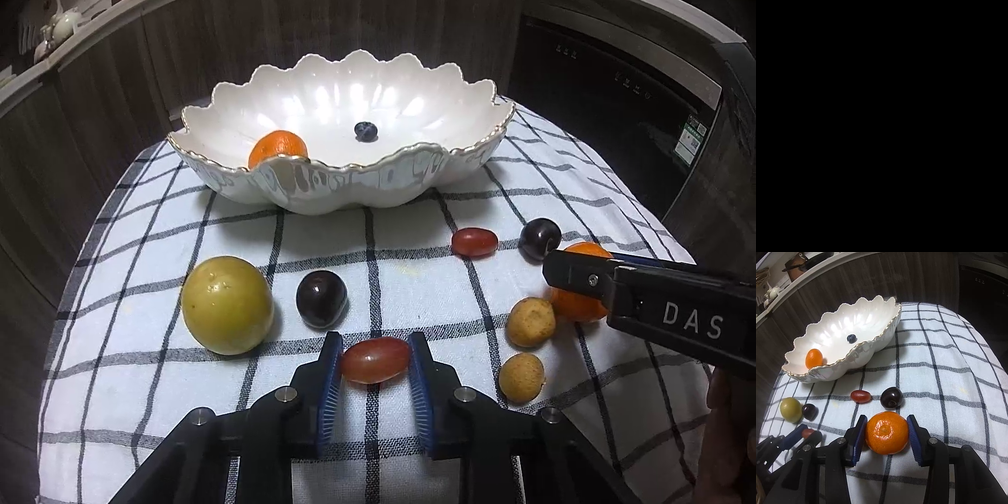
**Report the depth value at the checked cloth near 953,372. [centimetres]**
roughly 15.1cm

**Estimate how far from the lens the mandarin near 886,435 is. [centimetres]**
roughly 9.3cm

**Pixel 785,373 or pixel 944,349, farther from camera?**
pixel 785,373

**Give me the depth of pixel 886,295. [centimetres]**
roughly 59.7cm

